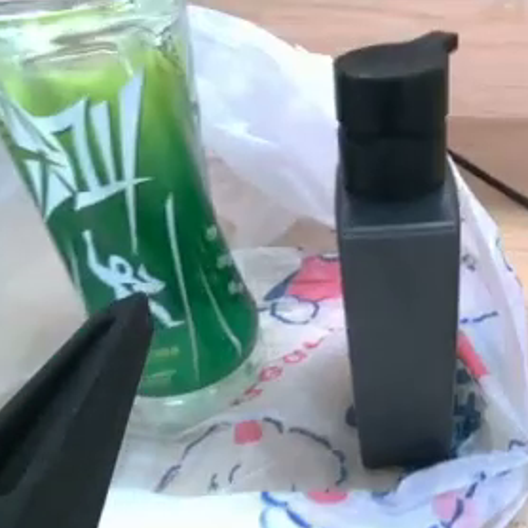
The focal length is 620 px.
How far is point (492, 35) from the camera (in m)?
0.430
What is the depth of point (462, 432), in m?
0.230
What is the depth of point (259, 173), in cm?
32.2
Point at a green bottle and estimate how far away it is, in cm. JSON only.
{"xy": [76, 67], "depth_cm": 16.4}
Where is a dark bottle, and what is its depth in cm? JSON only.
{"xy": [397, 196], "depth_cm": 17.7}
